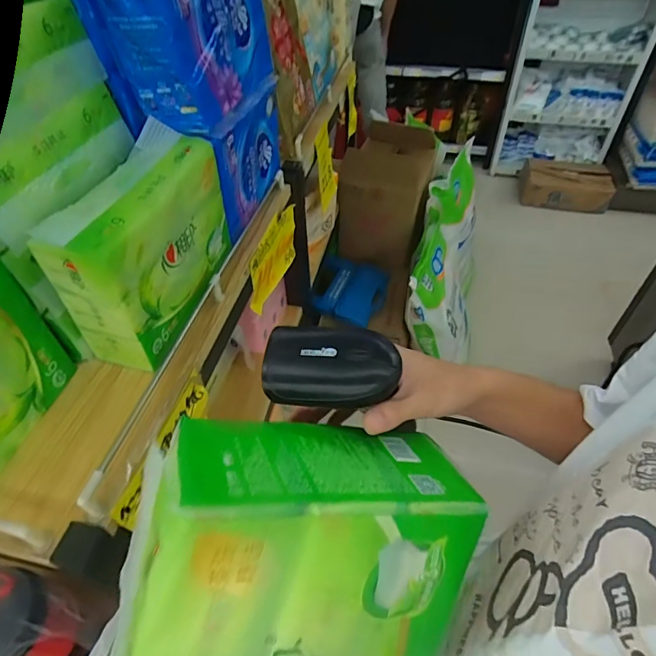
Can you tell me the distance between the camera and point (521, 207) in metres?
2.132

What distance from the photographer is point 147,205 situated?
523 mm

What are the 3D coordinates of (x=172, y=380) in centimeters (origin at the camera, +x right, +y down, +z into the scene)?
(-20.6, 7.0, 59.1)

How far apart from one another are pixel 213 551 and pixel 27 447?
0.428m

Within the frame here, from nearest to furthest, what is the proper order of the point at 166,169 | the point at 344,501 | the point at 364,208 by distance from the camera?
the point at 344,501
the point at 166,169
the point at 364,208

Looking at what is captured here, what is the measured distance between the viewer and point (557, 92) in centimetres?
228.9

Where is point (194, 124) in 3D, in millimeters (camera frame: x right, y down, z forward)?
(-185, -282, 607)

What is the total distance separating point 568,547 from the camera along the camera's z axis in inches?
10.64

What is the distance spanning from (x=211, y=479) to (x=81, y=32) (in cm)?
58.4

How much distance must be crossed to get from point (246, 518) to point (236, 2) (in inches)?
27.38

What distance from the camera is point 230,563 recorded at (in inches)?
9.34

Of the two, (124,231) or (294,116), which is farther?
(294,116)

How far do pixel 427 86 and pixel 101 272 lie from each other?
247.3 cm

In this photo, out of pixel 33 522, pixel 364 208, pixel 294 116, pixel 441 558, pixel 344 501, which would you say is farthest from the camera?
pixel 364 208

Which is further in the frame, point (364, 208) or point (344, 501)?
point (364, 208)

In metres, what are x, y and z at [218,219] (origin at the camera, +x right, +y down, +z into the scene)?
(-0.170, -0.169, 0.687)

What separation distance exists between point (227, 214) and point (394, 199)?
777 millimetres

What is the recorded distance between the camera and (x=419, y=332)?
138.4cm

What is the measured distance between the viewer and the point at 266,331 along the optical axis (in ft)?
3.438

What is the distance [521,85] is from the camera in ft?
7.351

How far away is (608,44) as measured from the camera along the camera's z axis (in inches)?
79.58

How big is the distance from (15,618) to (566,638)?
19.86 inches

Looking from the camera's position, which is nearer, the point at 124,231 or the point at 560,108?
the point at 124,231
